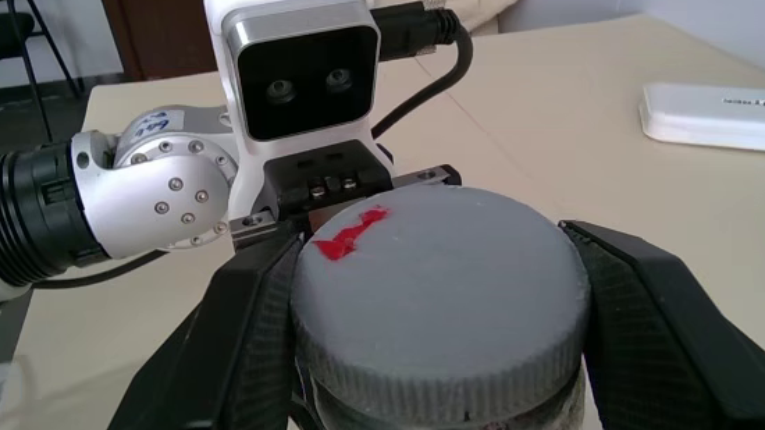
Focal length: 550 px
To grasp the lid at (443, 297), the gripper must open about 4.4cm.
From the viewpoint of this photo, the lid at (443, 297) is 8.2cm away.
